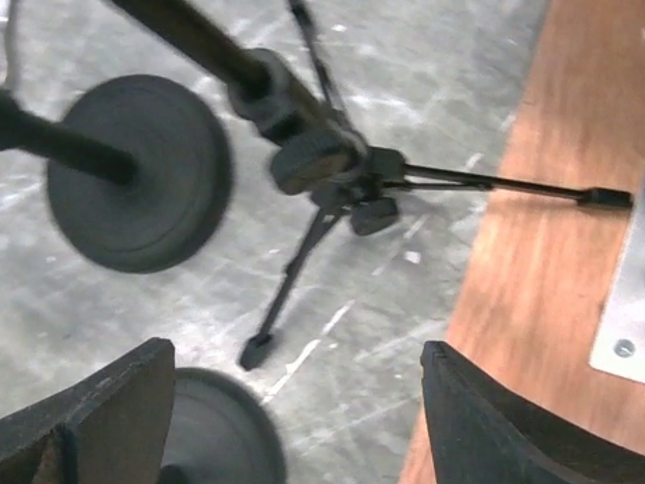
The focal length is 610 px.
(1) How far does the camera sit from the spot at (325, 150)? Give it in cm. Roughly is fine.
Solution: About 16 centimeters from the camera.
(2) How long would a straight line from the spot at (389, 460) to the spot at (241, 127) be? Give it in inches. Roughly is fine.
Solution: Roughly 8 inches.
